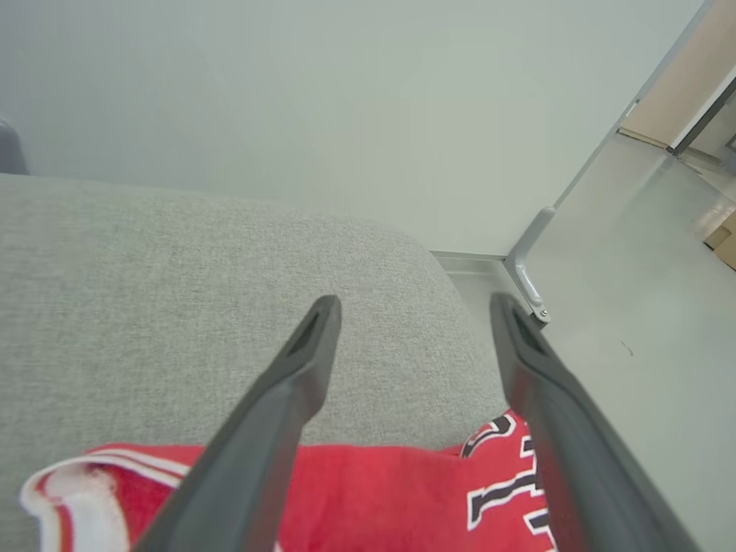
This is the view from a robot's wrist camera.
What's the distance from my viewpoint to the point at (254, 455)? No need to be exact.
Somewhere near 7 cm.
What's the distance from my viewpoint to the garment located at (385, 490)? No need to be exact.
Somewhere near 15 cm.
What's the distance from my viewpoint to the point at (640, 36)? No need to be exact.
Somewhere near 56 cm.
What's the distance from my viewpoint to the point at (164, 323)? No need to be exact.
Somewhere near 21 cm.
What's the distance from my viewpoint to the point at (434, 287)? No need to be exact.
Somewhere near 33 cm.
